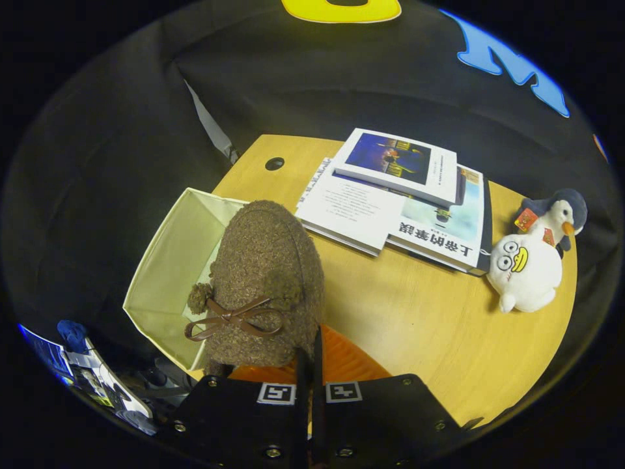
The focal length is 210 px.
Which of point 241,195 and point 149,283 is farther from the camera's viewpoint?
point 241,195

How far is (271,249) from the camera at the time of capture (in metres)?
0.123

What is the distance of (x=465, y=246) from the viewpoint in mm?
286

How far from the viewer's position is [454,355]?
0.258m

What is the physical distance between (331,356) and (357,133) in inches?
19.08

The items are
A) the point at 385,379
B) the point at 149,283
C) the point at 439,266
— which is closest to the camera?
the point at 385,379

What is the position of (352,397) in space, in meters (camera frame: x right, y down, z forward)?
(0.014, 0.066, 0.053)

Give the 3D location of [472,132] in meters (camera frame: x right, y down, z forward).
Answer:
(0.394, -0.296, 0.356)

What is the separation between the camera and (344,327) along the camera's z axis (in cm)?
33.3

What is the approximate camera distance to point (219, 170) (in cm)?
90.4

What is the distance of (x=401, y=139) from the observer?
0.394 metres

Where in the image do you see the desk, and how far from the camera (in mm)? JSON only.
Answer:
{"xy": [409, 312], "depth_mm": 323}

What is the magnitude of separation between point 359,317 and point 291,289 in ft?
0.910

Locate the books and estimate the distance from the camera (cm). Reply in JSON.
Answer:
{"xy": [402, 195], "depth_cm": 35.6}

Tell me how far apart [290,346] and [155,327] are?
32.6 cm

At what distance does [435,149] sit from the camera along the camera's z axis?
364 millimetres

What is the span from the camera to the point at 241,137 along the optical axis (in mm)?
787

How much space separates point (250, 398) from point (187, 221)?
1.258ft

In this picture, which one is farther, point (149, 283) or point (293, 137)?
point (293, 137)

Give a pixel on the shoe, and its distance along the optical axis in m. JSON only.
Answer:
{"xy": [265, 286], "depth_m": 0.110}

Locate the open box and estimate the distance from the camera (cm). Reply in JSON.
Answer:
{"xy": [174, 273], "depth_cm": 35.5}
